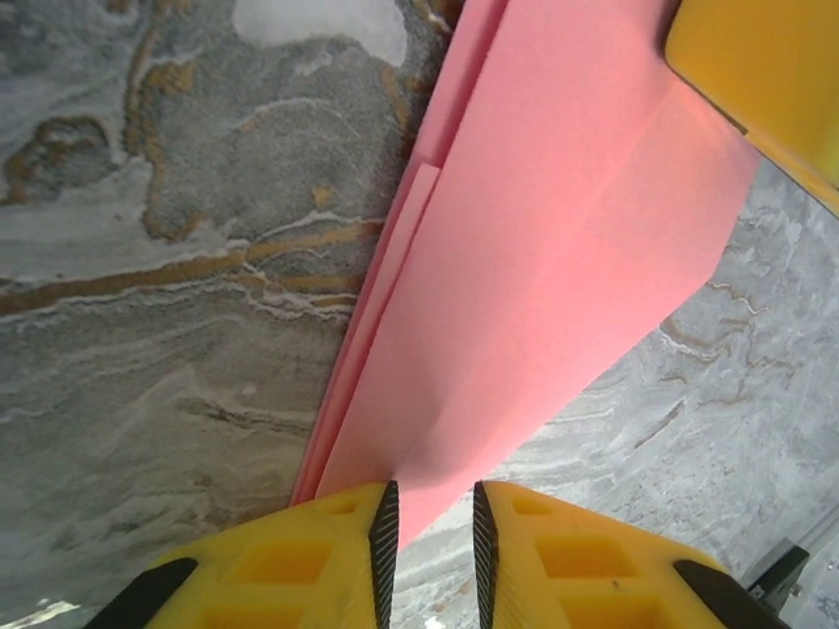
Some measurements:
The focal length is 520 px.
Can you tell me how I should move the hand, sideways, vertically and forward or back, to get to the salmon-pink paper sheet @ column 569, row 202?
a: 2 cm to the right / 5 cm up / 2 cm forward
b: 2 cm to the left / 5 cm down / 2 cm forward
c: 2 cm to the left / 5 cm up / 2 cm forward
d: 2 cm to the right / 5 cm down / 2 cm forward
a
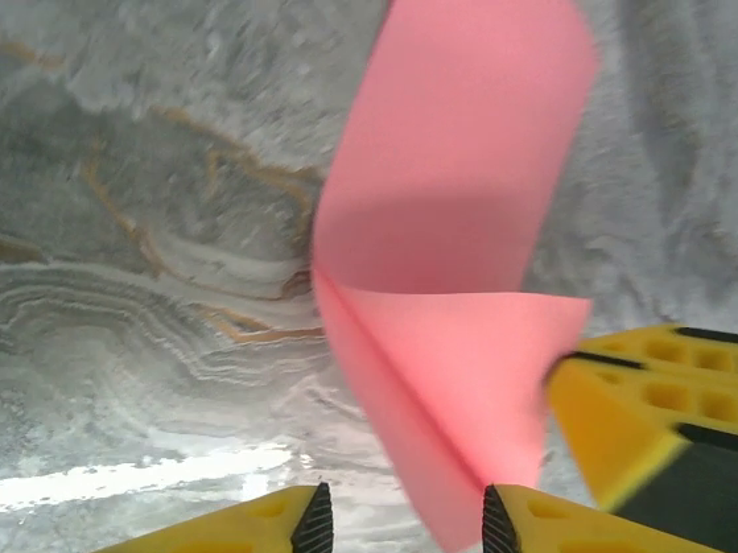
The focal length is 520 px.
Can you tell me how I should move the hand, sideways, vertically and forward or back, to get to the salmon-pink paper sheet @ column 465, row 118?
a: 2 cm to the right / 6 cm up / 11 cm forward
b: 2 cm to the right / 6 cm down / 11 cm forward
a
